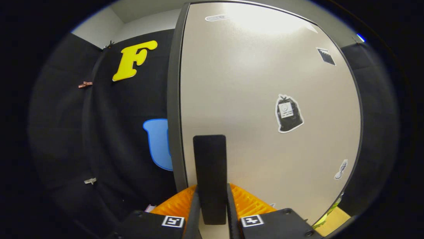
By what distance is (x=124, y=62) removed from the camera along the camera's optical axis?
606mm

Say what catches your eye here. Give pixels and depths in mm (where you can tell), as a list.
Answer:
- light wooden floor (337, 218)
- small pale sticker (341, 169)
- small dark sticker (326, 56)
- shoe cabinet door (258, 101): 150 mm
- dark bag-shaped sticker (288, 113): 147 mm

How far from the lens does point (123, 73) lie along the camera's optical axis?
603mm

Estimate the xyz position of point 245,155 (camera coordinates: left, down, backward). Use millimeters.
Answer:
(-42, 51, -149)

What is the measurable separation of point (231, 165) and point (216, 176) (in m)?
0.046

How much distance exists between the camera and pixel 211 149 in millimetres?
109

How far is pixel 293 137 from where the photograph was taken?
14.7cm

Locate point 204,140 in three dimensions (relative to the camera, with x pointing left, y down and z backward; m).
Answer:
(0.007, 0.021, -0.110)

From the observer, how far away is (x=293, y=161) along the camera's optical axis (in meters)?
0.146

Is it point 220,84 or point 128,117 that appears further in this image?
point 128,117

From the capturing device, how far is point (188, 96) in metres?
0.153

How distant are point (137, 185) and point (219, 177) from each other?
0.662 m

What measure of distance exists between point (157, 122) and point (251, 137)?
1.612ft

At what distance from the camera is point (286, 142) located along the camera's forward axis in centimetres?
14.7

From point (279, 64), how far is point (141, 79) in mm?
692

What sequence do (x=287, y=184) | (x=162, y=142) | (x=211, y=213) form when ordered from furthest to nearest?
(x=162, y=142), (x=287, y=184), (x=211, y=213)

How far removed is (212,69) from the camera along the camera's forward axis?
153mm

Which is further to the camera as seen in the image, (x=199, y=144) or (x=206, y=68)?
(x=206, y=68)
